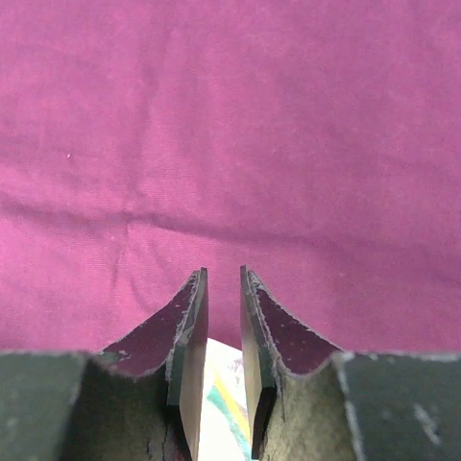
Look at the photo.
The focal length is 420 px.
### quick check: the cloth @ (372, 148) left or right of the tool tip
right

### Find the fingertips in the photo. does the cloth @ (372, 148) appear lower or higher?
higher

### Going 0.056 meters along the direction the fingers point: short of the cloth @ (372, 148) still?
yes

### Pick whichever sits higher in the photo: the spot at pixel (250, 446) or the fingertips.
the fingertips

